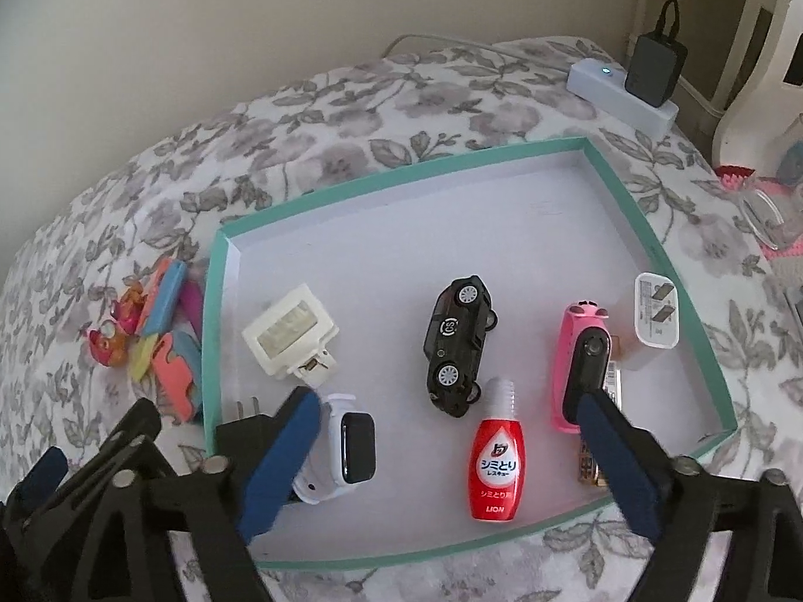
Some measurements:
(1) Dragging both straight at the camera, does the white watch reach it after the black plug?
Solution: no
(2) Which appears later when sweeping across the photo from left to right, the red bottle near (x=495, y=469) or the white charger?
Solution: the white charger
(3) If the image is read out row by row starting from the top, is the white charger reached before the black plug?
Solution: no
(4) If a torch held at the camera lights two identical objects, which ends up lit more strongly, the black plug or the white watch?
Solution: the white watch
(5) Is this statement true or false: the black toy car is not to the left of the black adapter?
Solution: true
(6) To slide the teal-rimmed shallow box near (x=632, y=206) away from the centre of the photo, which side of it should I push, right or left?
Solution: left
